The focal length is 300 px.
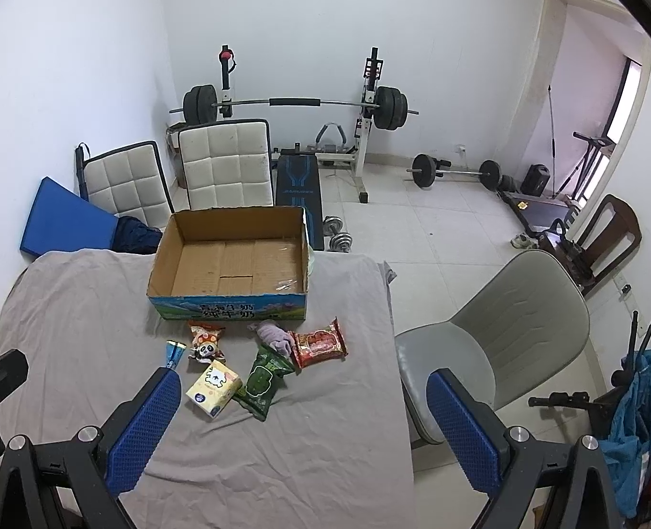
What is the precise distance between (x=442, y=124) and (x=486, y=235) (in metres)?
0.922

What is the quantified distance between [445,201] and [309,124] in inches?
44.44

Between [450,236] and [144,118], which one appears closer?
[144,118]

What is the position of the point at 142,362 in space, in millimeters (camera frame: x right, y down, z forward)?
(-350, 185, 468)

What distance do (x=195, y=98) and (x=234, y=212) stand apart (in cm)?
125.3

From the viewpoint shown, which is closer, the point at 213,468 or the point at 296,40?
the point at 213,468

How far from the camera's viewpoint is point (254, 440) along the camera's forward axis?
0.414 metres

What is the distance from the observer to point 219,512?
1.054 ft

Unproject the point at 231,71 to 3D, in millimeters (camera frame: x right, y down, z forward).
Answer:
(-534, -1190, 1449)

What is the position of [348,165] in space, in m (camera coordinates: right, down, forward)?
(0.186, -0.755, 2.164)

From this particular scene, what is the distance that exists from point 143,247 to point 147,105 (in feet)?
3.181

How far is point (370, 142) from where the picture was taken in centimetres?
210.4

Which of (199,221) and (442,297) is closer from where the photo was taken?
(199,221)

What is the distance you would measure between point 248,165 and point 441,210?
1444 millimetres

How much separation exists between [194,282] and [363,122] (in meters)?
1.617

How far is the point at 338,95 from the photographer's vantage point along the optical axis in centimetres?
177.4

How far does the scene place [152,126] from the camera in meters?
1.398

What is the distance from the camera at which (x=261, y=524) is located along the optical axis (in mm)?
320

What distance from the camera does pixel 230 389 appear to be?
0.445 metres

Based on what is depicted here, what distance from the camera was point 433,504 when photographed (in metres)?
0.787

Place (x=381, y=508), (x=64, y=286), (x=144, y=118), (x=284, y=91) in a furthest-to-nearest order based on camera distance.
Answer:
(x=284, y=91) → (x=144, y=118) → (x=64, y=286) → (x=381, y=508)

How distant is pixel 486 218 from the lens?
2.006m

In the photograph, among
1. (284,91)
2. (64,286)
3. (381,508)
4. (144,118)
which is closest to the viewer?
(381,508)
